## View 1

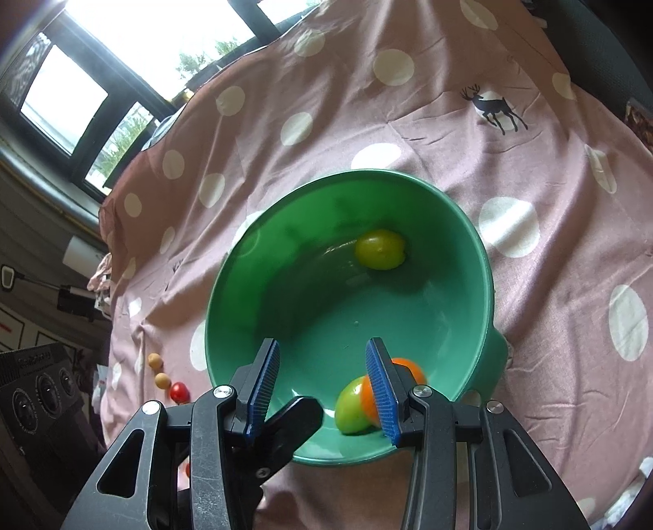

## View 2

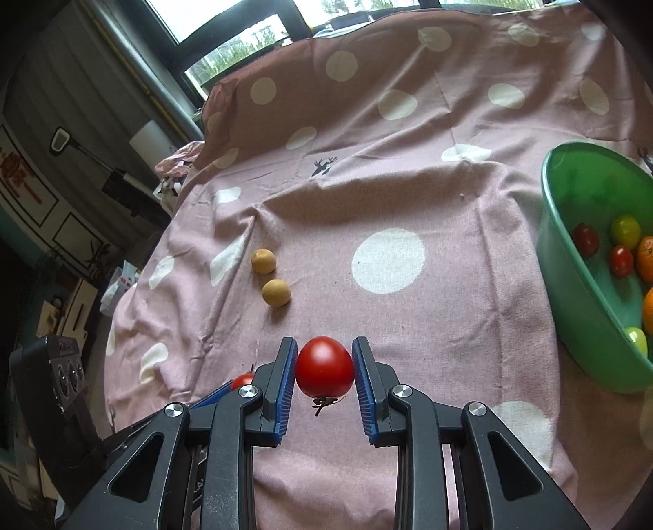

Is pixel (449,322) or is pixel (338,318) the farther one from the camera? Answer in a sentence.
Pixel (338,318) is further away.
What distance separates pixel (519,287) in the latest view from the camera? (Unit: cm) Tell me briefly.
Approximately 12.8cm.
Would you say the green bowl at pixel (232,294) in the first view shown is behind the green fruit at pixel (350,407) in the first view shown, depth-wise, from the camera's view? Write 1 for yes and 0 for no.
1
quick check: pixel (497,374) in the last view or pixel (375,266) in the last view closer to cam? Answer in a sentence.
Pixel (497,374) in the last view is in front.
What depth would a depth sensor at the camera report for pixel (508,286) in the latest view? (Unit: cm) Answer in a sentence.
It's roughly 13.6cm from the lens.
